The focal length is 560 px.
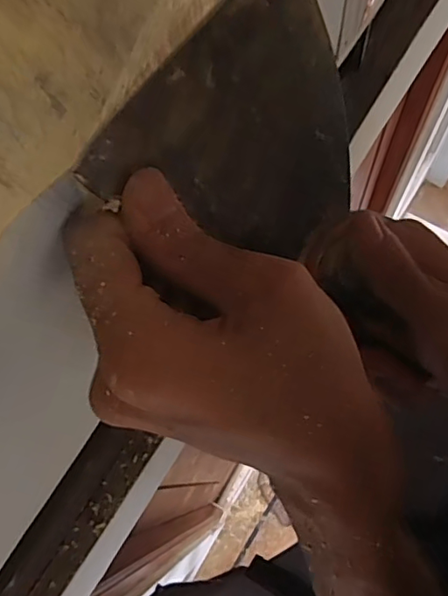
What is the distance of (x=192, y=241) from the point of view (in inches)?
6.88

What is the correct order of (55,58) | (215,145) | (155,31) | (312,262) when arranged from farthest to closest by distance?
(312,262)
(215,145)
(155,31)
(55,58)

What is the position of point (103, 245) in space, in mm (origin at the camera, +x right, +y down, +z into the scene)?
(-34, -15, 168)

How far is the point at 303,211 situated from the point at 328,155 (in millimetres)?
23

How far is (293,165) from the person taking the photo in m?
0.207

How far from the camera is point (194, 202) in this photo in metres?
0.190

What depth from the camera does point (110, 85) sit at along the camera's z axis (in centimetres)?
16.2

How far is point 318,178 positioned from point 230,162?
38 millimetres

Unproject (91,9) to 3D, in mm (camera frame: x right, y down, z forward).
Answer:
(-30, -68, 142)

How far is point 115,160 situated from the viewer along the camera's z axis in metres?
0.172

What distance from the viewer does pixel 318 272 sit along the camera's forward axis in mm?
220

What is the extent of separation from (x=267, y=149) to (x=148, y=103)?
4.7 centimetres

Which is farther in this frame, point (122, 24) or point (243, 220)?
point (243, 220)

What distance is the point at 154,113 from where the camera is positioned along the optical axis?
0.569ft

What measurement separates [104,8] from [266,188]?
80mm

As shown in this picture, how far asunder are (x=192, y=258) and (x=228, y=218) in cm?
3.2

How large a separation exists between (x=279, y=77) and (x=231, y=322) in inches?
3.43

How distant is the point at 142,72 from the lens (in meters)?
0.168

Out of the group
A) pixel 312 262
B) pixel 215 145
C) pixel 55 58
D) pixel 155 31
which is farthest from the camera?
pixel 312 262

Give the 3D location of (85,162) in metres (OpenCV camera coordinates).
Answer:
(-0.038, -0.039, 0.168)

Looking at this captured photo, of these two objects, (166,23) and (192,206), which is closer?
(166,23)

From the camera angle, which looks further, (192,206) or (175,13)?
(192,206)

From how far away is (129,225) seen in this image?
17.3cm
